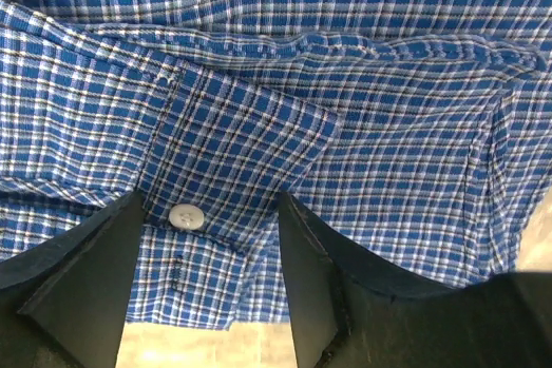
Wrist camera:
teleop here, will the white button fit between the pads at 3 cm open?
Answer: yes
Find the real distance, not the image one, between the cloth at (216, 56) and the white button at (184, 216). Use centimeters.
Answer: 5.7 cm
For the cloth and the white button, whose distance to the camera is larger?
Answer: the white button
